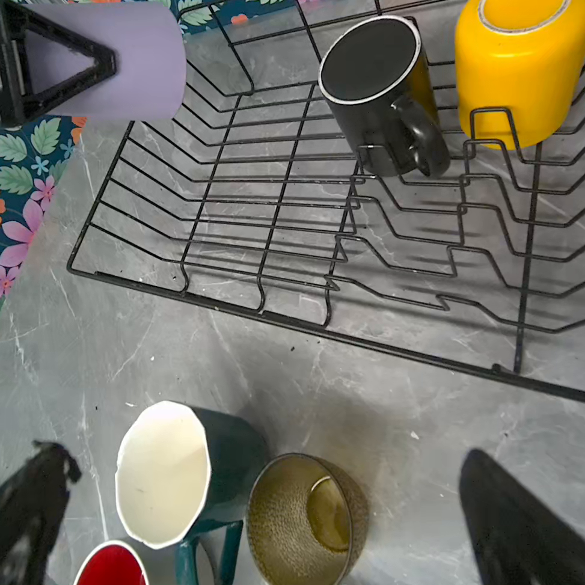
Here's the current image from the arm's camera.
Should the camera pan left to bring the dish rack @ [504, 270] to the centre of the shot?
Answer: no
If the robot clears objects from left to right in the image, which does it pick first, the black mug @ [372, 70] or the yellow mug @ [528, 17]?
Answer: the black mug
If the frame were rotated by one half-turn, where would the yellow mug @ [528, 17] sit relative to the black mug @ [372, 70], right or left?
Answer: left
